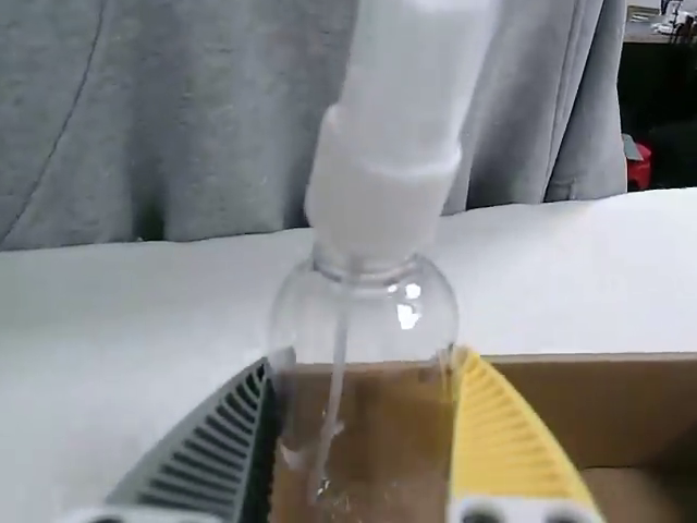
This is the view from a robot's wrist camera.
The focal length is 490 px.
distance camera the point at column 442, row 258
12 in or so.
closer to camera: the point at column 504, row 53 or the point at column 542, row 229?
I'd say the point at column 504, row 53.
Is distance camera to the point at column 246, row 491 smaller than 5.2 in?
Yes
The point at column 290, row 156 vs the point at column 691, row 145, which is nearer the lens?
I'd say the point at column 290, row 156.
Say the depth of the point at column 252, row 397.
Maybe 4 in.
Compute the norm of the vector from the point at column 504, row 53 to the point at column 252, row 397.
It's about 10 in.
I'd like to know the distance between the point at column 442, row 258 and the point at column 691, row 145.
Looks like 50 in.
